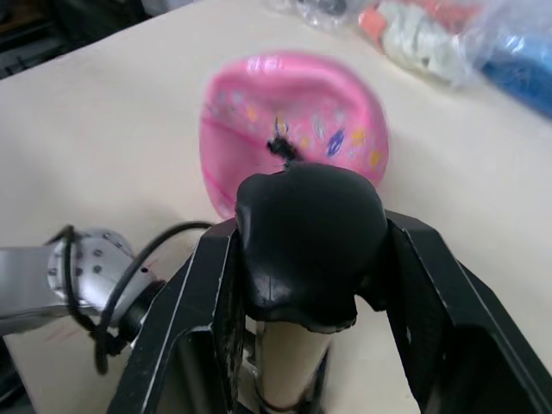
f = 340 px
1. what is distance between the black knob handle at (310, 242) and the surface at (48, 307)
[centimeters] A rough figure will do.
approx 23 centimeters
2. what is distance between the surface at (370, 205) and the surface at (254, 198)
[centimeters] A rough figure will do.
approx 3 centimeters
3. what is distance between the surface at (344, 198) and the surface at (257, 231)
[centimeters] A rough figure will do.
approx 2 centimeters
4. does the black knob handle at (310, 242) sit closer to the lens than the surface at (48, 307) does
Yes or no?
Yes
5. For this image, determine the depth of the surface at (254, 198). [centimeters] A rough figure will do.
The surface at (254, 198) sits about 8 centimeters away.
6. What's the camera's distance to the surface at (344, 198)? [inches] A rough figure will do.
The camera is 3 inches from the surface at (344, 198).
